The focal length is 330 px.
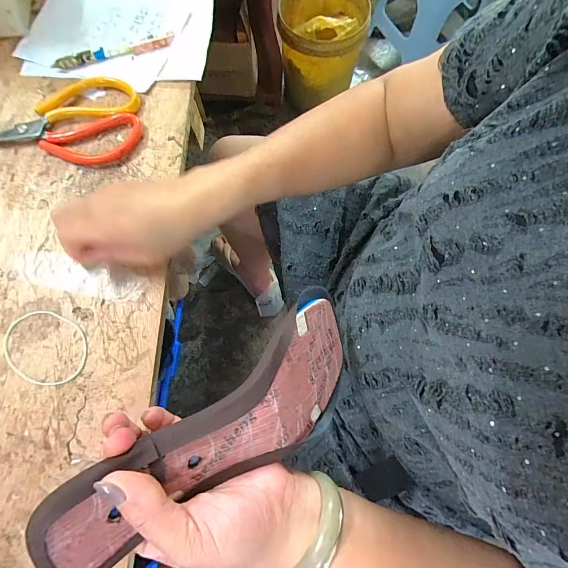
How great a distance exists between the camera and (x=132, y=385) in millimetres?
294

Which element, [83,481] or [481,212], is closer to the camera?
[83,481]

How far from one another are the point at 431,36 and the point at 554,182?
4.519 feet

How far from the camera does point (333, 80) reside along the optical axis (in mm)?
1085

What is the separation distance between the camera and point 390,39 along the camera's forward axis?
1.23 m

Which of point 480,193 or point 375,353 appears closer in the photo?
point 480,193

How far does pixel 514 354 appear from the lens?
0.18m

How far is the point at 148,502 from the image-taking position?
172 millimetres

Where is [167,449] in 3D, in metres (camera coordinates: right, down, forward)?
(-0.067, 0.096, 0.192)

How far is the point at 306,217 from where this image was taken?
0.49m

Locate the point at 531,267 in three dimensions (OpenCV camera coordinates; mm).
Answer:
(127, -9, 170)

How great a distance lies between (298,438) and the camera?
0.772 ft

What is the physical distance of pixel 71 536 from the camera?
0.17m

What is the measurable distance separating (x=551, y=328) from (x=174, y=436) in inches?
8.38

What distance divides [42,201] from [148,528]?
32.3cm

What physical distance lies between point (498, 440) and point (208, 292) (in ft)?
3.00

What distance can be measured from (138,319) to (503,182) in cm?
29.9

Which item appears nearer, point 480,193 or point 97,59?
point 480,193

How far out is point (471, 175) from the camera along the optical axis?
19.6 centimetres

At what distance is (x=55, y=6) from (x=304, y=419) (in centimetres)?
54.7

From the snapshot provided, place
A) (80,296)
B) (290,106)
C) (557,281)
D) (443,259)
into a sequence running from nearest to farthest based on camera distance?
1. (557,281)
2. (443,259)
3. (80,296)
4. (290,106)

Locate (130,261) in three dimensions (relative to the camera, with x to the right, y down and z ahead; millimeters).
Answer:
(-134, -19, 289)

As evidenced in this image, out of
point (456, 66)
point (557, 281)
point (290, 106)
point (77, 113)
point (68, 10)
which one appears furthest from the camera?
point (290, 106)
